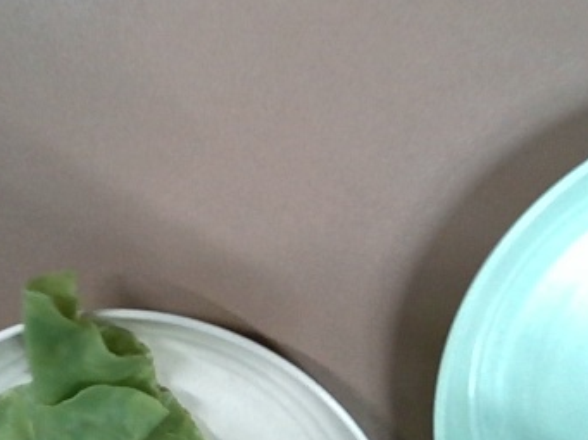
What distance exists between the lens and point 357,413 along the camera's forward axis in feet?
0.785

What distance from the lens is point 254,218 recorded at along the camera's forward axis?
22.9 centimetres

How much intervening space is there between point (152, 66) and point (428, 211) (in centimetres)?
10.4

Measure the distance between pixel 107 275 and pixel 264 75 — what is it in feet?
0.287

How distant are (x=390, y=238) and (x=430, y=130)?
38 mm

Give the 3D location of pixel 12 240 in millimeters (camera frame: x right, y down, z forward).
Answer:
(-99, 7, 229)

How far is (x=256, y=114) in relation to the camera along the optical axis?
22.5 centimetres

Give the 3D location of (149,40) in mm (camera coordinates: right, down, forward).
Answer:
(-48, -59, 220)

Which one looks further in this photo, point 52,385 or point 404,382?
point 404,382

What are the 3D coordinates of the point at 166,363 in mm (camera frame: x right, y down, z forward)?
(-43, 49, 221)

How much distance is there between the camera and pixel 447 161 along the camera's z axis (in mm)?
229

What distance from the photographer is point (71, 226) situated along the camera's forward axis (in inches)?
8.99

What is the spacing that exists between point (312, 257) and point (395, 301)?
3.3 centimetres

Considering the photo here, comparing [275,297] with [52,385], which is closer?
[52,385]

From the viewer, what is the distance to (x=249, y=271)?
23.2 cm

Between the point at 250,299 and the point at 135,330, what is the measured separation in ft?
0.137

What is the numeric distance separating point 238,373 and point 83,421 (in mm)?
55

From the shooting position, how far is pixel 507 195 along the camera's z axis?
0.231m

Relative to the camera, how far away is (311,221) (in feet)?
0.755

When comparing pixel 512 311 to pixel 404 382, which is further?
pixel 404 382

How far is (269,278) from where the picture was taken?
232mm
